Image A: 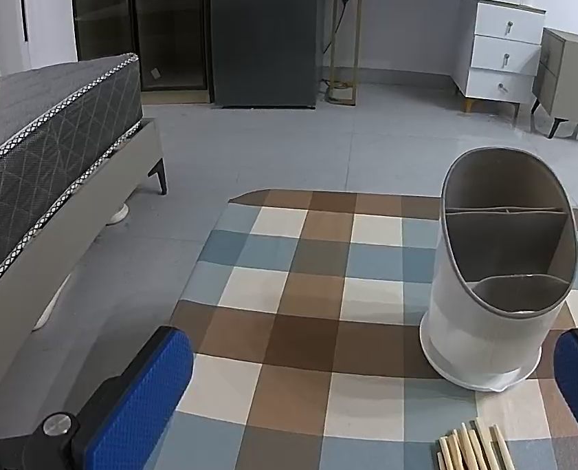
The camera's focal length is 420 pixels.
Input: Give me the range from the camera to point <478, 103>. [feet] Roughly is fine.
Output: 6
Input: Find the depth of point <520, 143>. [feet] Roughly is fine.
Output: 5
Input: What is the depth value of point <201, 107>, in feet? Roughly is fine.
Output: 6
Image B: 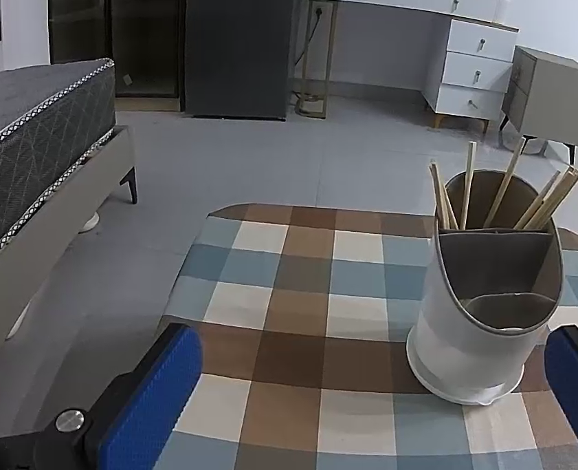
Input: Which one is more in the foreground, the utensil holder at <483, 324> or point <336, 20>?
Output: utensil holder at <483, 324>
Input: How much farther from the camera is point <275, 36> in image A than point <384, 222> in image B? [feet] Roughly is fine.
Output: 4
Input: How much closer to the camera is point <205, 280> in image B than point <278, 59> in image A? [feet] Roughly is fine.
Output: 4
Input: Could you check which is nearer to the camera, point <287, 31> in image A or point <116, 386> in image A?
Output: point <116, 386> in image A
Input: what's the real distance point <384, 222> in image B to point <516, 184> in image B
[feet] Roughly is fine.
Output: 1
